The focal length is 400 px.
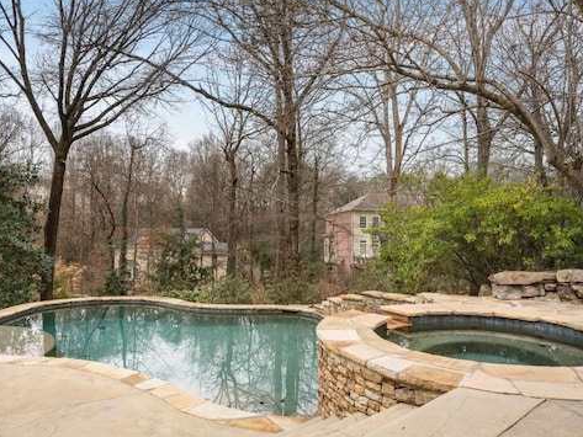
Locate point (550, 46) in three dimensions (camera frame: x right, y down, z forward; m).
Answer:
(4.31, -2.87, 6.48)

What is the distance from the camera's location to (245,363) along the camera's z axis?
228 inches

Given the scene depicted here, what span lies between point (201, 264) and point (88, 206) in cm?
988

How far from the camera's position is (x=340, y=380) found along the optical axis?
11.2 feet

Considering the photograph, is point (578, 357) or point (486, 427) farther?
point (578, 357)

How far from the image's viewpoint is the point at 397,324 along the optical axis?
479 cm

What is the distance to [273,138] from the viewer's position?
500 inches

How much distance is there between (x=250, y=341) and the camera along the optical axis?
22.1 feet

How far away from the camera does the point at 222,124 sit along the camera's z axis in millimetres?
12230

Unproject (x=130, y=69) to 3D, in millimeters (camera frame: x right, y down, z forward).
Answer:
(-4118, -3824, 10421)

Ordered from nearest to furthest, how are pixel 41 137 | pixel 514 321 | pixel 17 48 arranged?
pixel 514 321
pixel 17 48
pixel 41 137

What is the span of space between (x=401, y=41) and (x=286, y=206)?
5.68m

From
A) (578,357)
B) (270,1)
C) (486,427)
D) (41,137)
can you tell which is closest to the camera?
(486,427)

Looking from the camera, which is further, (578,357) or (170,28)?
(170,28)

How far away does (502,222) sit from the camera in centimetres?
631

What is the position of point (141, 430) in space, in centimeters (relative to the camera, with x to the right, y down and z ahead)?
(-100, 142, 279)

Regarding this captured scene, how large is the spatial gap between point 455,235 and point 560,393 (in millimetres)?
4568

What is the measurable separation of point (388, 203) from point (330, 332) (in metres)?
4.46

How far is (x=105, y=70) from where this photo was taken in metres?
10.1

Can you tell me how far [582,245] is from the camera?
6204 mm

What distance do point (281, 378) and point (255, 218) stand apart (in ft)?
28.2

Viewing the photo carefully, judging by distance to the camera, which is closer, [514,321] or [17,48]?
[514,321]

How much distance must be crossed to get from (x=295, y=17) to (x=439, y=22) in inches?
81.5
